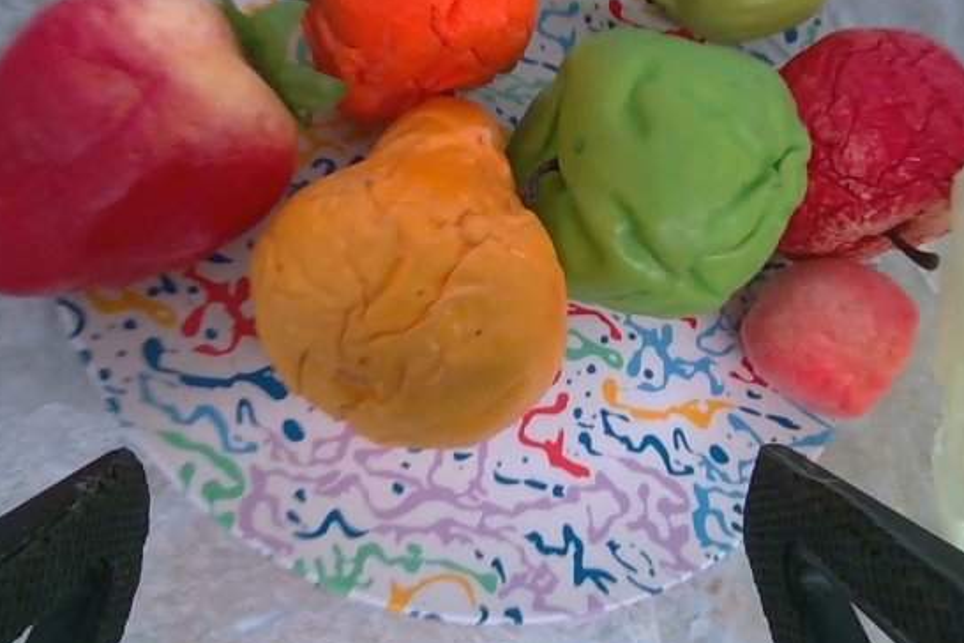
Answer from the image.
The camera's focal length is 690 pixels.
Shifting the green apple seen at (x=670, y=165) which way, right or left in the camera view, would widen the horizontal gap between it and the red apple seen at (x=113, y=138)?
right
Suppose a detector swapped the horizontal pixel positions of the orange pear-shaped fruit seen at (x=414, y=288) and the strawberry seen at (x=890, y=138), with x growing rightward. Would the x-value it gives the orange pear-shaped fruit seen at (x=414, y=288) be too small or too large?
too large
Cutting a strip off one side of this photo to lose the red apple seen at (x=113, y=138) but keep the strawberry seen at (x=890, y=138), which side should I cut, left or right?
left
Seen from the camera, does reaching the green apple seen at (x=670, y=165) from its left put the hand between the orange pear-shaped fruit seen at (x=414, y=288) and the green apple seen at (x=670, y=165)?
yes
